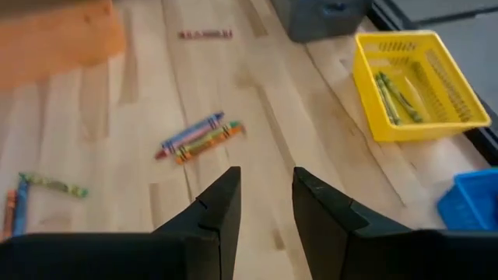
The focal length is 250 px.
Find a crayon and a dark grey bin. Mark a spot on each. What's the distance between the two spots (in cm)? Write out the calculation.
Crayon: pixel (210, 123), depth ≈ 33.3 cm
Dark grey bin: pixel (315, 19), depth ≈ 38.0 cm
Gap in the image plane ≈ 22.0 cm
Depth gap = 38.0 − 33.3 = 4.7 cm
Total distance = √(gap in the image plane² + depth gap²) = √(22.0² + 4.7²) = 22.5 cm
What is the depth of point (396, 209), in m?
0.28
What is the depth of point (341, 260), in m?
0.07
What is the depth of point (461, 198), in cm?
23.7
